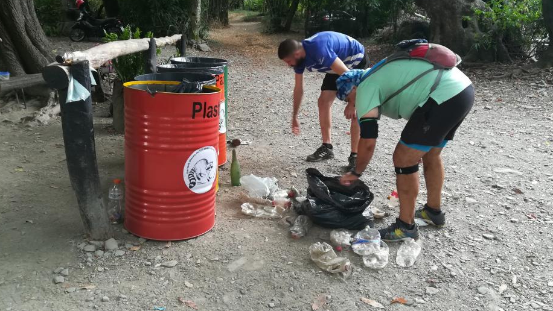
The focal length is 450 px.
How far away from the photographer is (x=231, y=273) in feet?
9.72

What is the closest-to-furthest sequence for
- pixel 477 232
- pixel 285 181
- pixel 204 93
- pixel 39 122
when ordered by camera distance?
pixel 204 93 → pixel 477 232 → pixel 285 181 → pixel 39 122

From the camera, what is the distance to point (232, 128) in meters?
6.33

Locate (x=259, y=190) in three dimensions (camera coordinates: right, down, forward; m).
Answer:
(-0.16, 0.32, 4.12)

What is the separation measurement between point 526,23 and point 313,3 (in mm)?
9815

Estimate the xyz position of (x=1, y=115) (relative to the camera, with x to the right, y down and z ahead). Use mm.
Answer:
(-3771, -550, 6190)

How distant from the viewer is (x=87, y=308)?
2550 millimetres

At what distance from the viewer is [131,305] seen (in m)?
2.60

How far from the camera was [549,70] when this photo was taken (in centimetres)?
931

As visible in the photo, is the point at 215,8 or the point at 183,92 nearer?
the point at 183,92

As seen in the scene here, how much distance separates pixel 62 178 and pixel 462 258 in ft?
11.6

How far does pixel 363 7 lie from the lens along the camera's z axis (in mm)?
16348

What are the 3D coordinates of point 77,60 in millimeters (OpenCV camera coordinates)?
(-1242, -594, 2820)

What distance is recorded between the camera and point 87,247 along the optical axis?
310 cm

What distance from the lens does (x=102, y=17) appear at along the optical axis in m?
16.6

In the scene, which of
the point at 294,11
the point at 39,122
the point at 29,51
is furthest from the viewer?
the point at 294,11

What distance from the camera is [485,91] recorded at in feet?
29.0

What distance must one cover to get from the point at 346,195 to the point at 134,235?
5.54ft

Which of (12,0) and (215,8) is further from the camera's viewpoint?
(215,8)

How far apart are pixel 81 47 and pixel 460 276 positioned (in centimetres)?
1282

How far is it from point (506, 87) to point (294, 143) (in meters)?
5.49

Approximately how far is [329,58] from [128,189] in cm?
209

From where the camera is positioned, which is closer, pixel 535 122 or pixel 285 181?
pixel 285 181
